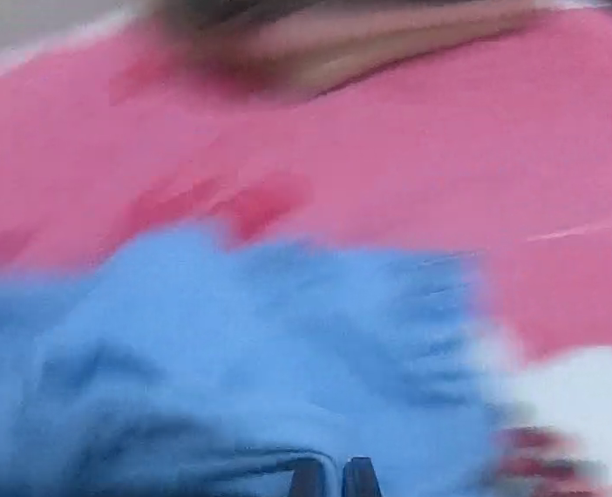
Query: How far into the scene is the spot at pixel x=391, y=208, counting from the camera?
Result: 34.4 centimetres.
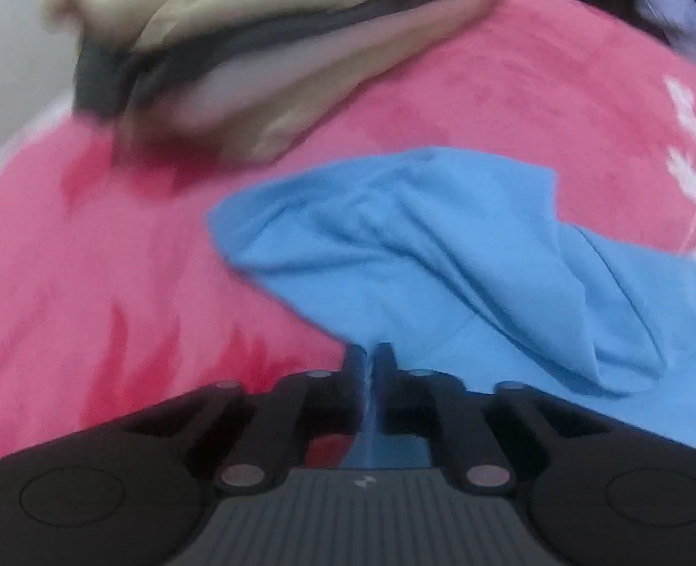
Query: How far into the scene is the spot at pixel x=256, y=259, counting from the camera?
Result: 16.5 centimetres.
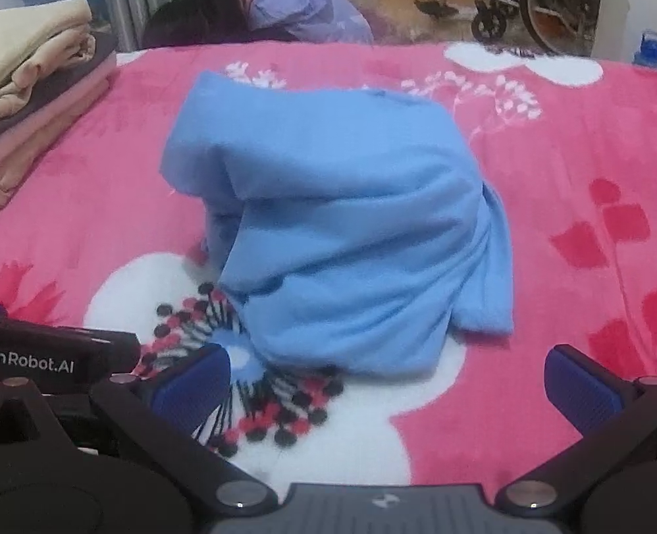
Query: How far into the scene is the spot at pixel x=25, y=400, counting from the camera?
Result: 7.7 centimetres.
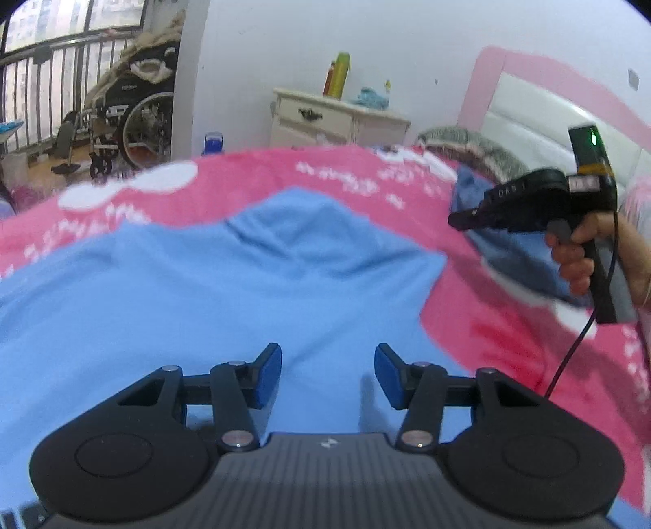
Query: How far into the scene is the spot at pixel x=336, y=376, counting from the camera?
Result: 16.6 centimetres.
